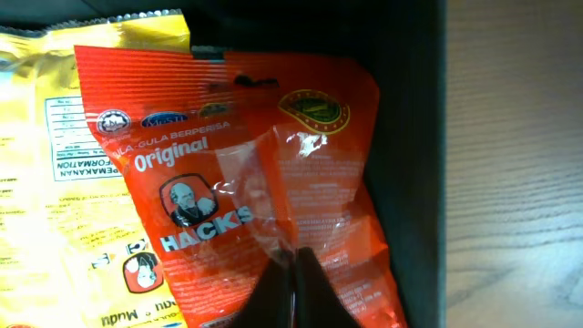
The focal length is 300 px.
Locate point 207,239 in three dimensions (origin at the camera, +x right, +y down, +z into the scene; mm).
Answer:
(-30, 28, 107)

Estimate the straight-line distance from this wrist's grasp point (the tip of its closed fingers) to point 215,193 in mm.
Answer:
38

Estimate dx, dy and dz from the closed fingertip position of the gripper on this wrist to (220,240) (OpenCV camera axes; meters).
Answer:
(-0.024, -0.006, 0.013)

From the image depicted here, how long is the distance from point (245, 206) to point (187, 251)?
27mm

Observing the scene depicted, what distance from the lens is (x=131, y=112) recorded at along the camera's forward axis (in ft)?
0.364

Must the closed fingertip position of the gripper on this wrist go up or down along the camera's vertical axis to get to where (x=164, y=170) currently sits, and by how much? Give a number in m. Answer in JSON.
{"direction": "up", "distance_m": 0.032}

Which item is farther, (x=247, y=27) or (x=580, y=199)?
(x=580, y=199)

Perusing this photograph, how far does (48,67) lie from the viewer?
110mm

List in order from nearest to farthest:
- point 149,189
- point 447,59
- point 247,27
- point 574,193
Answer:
point 149,189 < point 247,27 < point 447,59 < point 574,193

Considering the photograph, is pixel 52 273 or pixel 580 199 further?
pixel 580 199

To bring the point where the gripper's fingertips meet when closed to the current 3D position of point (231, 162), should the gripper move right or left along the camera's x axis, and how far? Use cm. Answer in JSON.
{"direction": "left", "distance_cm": 2.1}

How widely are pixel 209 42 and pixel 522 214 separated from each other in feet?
0.743

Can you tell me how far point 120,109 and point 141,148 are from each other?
0.018 meters

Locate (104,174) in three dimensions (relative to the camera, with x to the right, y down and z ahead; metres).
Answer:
(-0.070, 0.004, 0.111)

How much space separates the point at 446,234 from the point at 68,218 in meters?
0.206

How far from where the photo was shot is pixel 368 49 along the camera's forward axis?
16.3cm

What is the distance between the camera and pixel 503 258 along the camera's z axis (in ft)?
0.663

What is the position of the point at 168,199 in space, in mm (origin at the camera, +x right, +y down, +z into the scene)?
(-43, 13, 106)

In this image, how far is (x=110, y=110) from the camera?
0.110 metres

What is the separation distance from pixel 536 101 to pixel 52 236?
26.9 cm

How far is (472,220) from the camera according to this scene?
0.193 metres

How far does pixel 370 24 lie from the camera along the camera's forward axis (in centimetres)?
16.2

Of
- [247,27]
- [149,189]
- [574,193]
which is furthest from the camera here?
[574,193]

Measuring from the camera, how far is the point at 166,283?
117 millimetres

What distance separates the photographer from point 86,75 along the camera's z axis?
110 mm

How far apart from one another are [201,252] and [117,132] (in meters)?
0.054

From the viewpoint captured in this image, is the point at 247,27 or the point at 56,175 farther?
the point at 247,27
